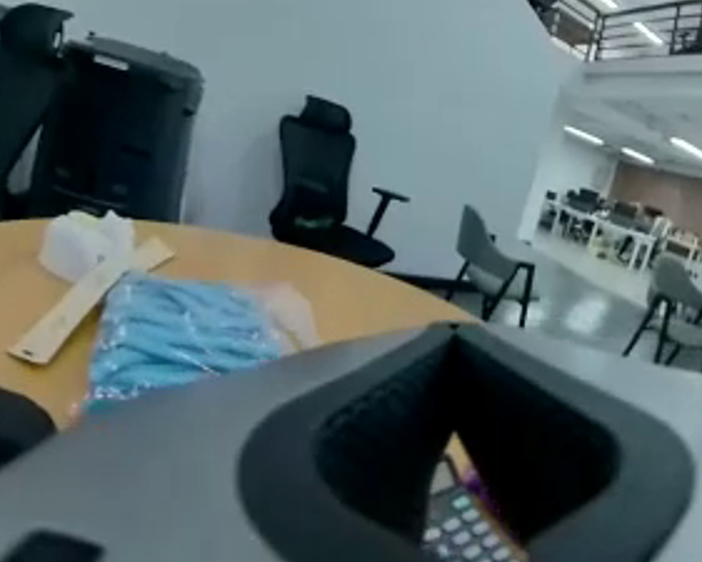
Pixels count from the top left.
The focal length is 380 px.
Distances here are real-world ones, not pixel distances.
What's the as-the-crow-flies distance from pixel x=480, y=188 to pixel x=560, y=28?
My estimate is 3.32 m.
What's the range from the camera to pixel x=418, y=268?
Pixel x=418, y=268 sits about 2.74 m away.
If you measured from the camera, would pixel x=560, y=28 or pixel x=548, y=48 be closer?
I'd say pixel x=548, y=48.
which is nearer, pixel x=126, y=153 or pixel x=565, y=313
The closer one is pixel x=126, y=153.
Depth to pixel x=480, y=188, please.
Maybe 2.58 m.
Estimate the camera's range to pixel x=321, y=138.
Around 2.03 m.
